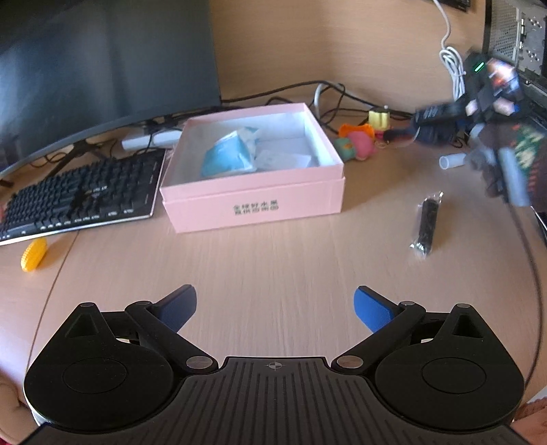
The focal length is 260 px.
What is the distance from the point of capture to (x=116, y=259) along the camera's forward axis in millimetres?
272

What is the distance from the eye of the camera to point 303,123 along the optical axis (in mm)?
399

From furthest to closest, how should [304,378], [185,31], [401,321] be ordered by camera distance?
[185,31] > [401,321] > [304,378]

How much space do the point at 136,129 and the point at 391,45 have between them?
1.843 feet

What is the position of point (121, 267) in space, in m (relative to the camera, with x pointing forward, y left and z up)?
(0.263, 0.182, -0.050)

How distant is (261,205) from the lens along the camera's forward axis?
276 mm

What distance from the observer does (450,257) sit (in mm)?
243

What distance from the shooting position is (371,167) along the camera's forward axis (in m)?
0.36

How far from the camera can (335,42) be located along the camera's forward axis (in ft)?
1.26

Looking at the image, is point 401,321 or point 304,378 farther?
point 401,321

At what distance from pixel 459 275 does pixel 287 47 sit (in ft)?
1.52

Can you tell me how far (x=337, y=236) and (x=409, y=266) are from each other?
87mm

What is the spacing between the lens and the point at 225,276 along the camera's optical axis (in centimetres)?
25.1

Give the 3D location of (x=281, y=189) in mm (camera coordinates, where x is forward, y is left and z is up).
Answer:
(264, -8, 37)

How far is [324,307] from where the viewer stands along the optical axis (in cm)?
22.1

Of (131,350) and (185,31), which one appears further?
(185,31)

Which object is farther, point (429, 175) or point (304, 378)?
point (429, 175)

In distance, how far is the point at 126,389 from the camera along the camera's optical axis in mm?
45

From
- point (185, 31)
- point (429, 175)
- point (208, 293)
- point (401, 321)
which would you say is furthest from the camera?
point (429, 175)

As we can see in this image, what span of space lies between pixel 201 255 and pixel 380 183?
0.26m

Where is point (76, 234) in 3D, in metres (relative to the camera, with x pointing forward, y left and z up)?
(0.307, 0.304, -0.014)

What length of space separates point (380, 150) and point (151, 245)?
382 millimetres

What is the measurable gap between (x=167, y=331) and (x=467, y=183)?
1.478 feet
